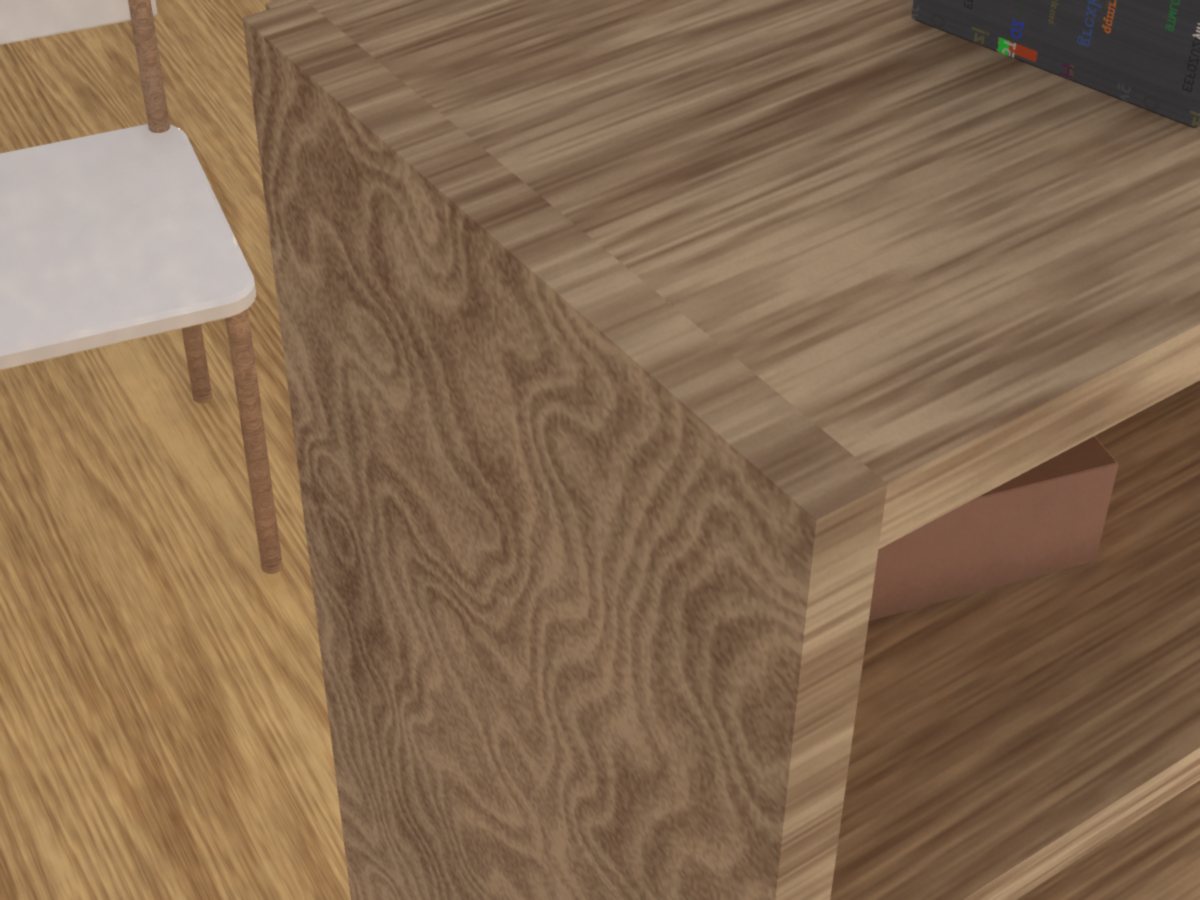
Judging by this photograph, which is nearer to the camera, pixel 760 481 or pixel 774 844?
pixel 760 481

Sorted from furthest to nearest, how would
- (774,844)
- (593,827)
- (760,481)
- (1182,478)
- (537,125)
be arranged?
1. (1182,478)
2. (593,827)
3. (537,125)
4. (774,844)
5. (760,481)

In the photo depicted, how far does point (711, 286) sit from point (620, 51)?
0.084 m

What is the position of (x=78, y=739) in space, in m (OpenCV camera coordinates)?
(-0.635, 0.353, 2.438)

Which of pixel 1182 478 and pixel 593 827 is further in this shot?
pixel 1182 478

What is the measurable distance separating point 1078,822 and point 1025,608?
66mm

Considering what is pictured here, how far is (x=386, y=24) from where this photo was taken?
428mm

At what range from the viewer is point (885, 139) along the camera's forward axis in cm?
39.5

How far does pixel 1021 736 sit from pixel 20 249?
2.133 m

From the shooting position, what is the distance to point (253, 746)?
2.432 metres

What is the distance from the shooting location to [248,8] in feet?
12.455

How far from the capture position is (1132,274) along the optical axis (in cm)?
36.2

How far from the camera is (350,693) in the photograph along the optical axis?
55.0 centimetres

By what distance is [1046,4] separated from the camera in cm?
40.6

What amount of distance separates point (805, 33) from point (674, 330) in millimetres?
108

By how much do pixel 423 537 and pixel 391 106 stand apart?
0.105 m

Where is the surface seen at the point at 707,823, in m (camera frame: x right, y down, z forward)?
(0.021, 0.072, 0.388)

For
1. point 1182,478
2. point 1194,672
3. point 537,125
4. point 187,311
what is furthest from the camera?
point 187,311

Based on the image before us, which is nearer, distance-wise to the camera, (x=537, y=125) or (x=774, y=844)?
(x=774, y=844)

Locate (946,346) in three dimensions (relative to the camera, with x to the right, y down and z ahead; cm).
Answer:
(6.0, -1.8, 34.5)

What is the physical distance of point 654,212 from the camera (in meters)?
0.375

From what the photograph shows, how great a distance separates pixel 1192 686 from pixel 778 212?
0.587 feet

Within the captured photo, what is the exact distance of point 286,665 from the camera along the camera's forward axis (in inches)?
99.70
